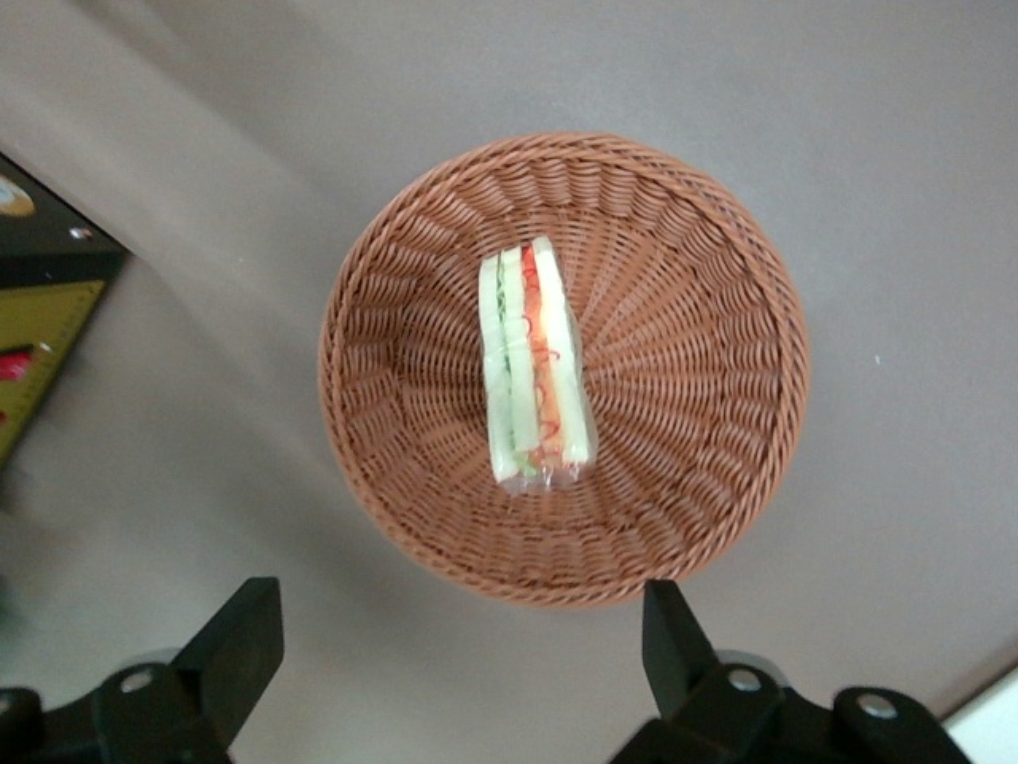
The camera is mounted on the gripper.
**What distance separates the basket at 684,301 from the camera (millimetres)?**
Approximately 393 millimetres.

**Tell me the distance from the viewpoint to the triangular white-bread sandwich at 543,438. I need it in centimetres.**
Approximately 30.8 centimetres.

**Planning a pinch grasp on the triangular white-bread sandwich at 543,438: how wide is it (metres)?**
Approximately 0.053 metres.

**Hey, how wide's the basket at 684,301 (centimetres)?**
Approximately 29.1 centimetres.

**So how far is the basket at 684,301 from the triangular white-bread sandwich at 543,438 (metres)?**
Approximately 0.151 metres.

